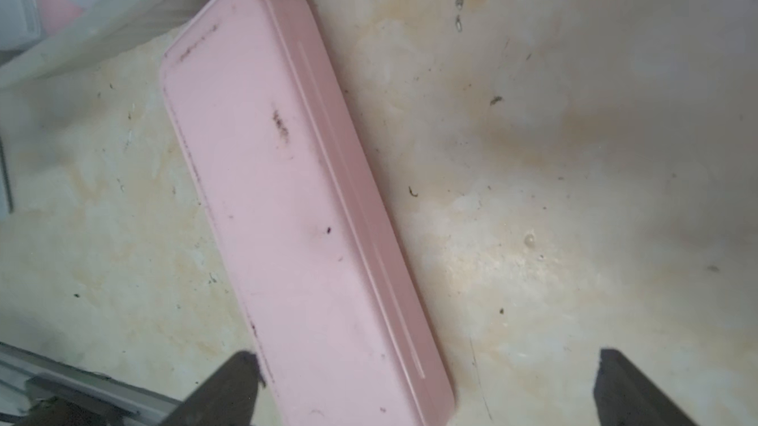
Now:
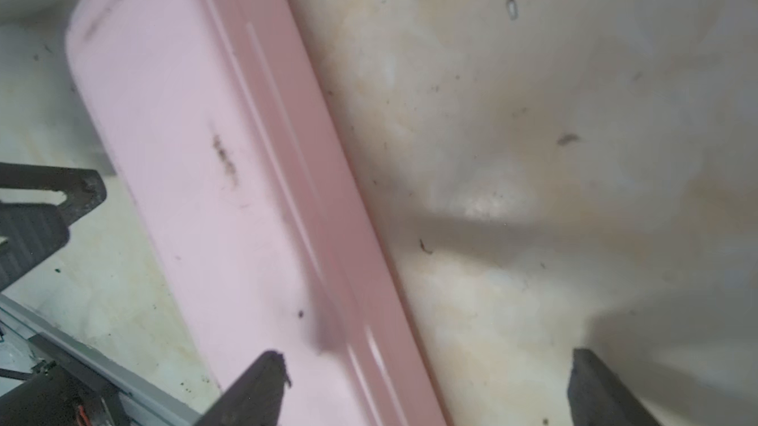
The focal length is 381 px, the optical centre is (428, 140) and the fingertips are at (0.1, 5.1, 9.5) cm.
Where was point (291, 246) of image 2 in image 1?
[324, 180]
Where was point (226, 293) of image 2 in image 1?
[270, 232]
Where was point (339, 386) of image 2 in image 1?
[353, 282]
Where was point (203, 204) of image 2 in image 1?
[259, 163]
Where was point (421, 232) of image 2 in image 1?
[409, 181]
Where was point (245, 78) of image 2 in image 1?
[298, 71]
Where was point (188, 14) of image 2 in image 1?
[264, 35]
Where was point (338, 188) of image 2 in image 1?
[353, 148]
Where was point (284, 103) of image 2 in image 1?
[320, 90]
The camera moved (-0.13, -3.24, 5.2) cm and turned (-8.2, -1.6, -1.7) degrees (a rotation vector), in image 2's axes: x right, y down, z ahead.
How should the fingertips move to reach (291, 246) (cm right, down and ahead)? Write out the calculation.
Match in image 1: (324, 180)
Lens distortion: small
With the camera's turn undone = (324, 180) rotated by (8.2, 1.6, 1.7) degrees = (335, 122)
Disparity in y = 122 - 246 = -124 px
Pixels from centre = 122 - 140 = -18 px
Depth = (focal length · move down - pixels from centre · move ahead) / disparity = (381 · (-3.24) - (-18) · 5.2) / (-124) = (-1234.44 - (-93.6)) / (-124) = -1140.84 / (-124) = 9.2 cm
Right of the camera ≈ -3.3 cm
Down from the camera ≈ 2.4 cm
From the fingertips = (right, down, depth) - fingertips = (-3.3, 2.4, 9.2) - (0.1, 5.1, 9.5) = (-3.4, -2.7, -0.3) cm
Between the fingers? no
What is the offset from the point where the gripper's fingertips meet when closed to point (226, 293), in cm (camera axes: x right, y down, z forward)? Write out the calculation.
Match in image 1: (270, 232)
Lens distortion: small
With the camera's turn undone = (270, 232) rotated by (8.2, 1.6, 1.7) degrees = (284, 171)
Disparity in y = 171 - 293 = -122 px
Pixels from centre = 171 - 140 = 31 px
Depth = (focal length · move down - pixels from centre · move ahead) / disparity = (381 · (-3.24) - 31 · 5.2) / (-122) = (-1234.44 - 161.2) / (-122) = -1395.64 / (-122) = 11.4 cm
Right of the camera ≈ -6.1 cm
Down from the camera ≈ 4.3 cm
From the fingertips = (right, down, depth) - fingertips = (-6.1, 4.3, 11.4) - (0.1, 5.1, 9.5) = (-6.2, -0.8, 1.9) cm
Between the fingers? no
